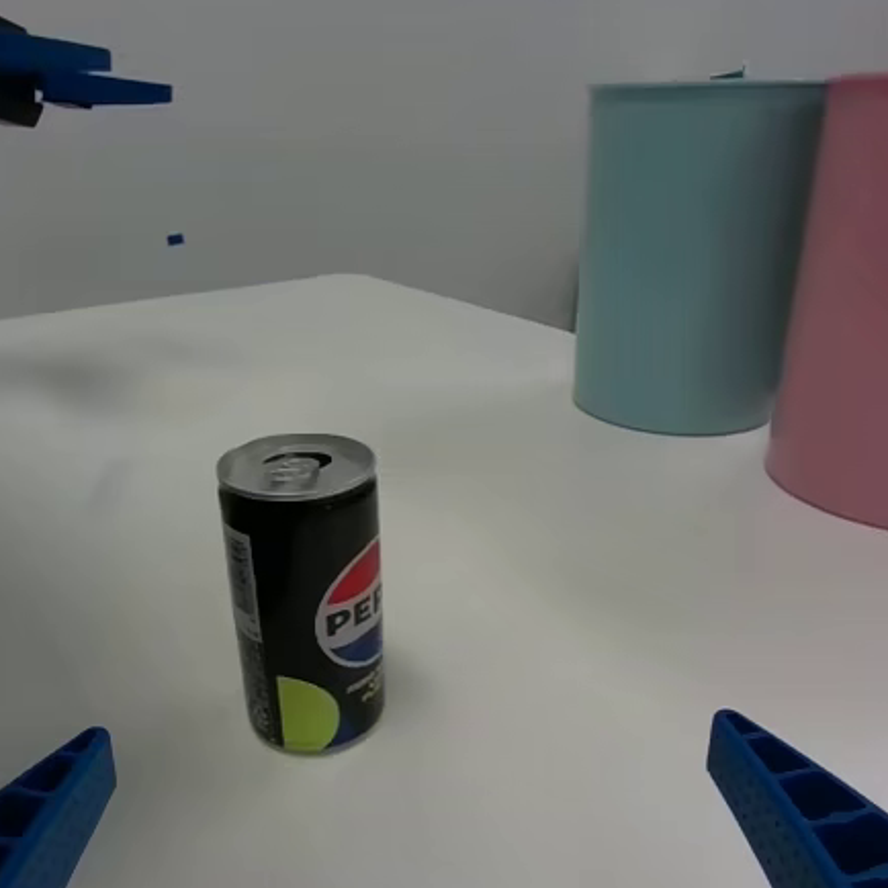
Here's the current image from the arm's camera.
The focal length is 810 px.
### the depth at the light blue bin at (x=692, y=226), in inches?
19.7 in

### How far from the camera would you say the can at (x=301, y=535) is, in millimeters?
245 mm

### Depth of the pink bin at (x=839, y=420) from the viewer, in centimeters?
43.3 cm

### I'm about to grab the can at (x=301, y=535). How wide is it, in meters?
0.050 m

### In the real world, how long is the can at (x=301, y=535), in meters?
0.112 m

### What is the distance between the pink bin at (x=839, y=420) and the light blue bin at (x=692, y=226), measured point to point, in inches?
6.1 in

